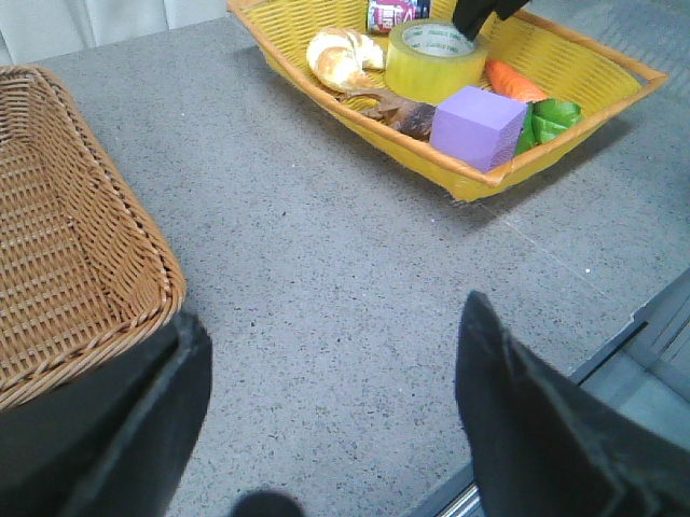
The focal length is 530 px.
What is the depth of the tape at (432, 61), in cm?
56.9
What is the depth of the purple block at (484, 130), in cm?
47.5
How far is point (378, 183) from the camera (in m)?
0.493
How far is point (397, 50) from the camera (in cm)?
56.8
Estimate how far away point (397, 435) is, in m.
0.323
